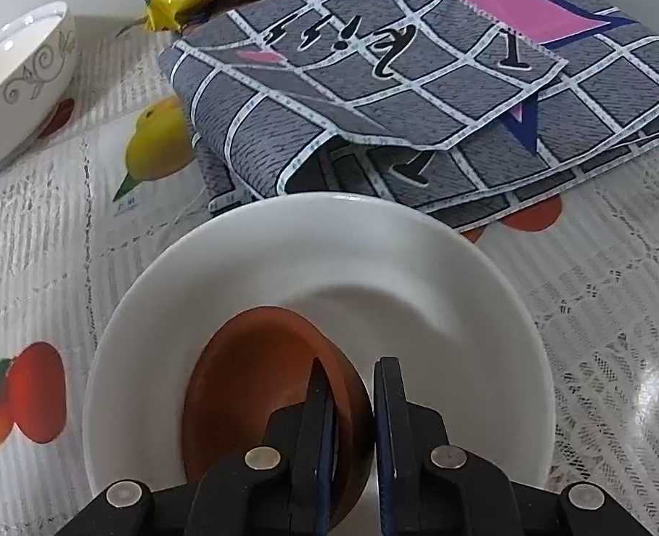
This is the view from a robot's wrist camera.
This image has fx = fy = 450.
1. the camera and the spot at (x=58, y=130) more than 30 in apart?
no
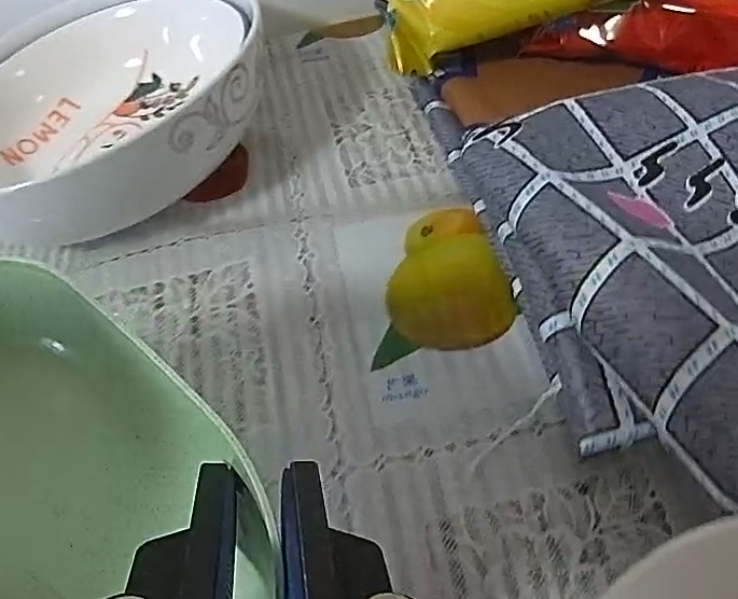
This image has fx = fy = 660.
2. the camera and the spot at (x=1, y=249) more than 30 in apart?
no
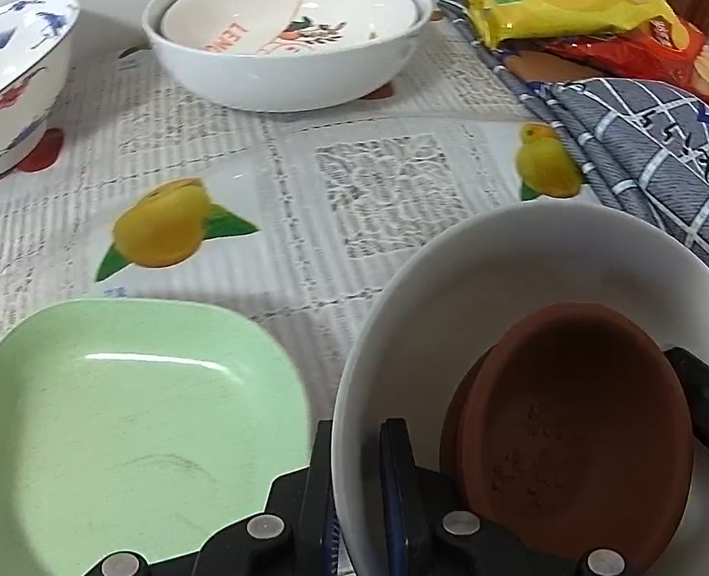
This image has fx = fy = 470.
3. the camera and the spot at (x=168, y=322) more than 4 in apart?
yes
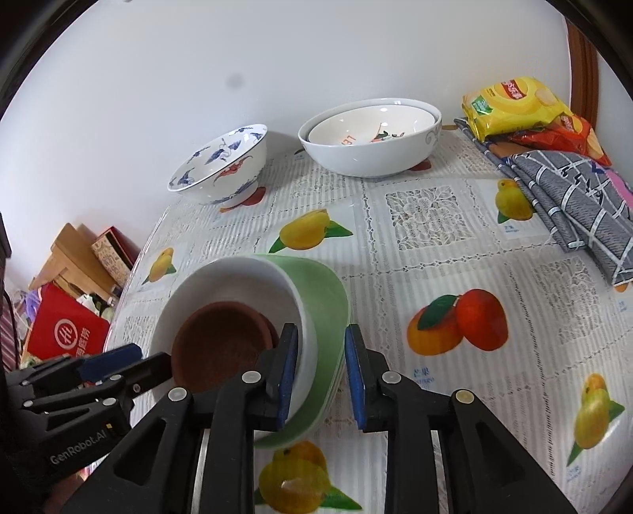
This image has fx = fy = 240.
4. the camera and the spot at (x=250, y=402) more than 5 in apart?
no
